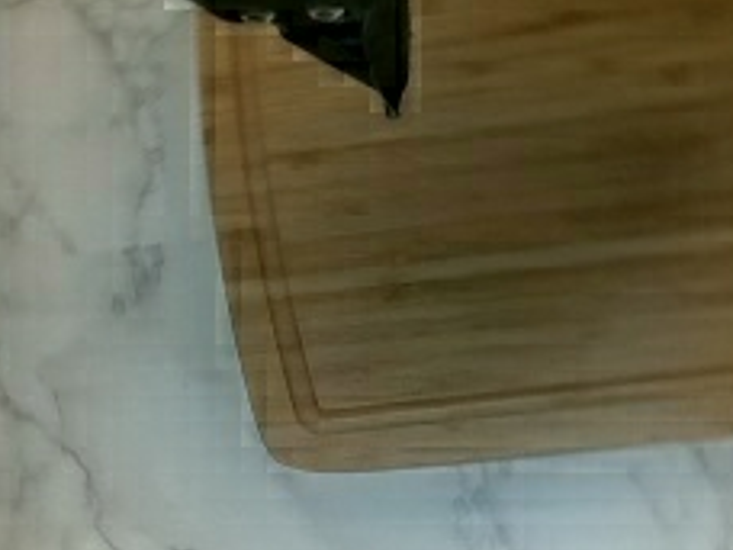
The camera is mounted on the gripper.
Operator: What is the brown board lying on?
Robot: A white marble-look surface
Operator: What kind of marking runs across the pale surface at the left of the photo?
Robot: Grey marble-like veins
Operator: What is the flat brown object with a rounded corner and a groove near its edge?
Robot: A cutting board
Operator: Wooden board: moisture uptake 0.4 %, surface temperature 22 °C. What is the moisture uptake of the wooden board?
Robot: The wooden board's moisture uptake is 0.4 %.
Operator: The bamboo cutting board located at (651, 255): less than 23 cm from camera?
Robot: no
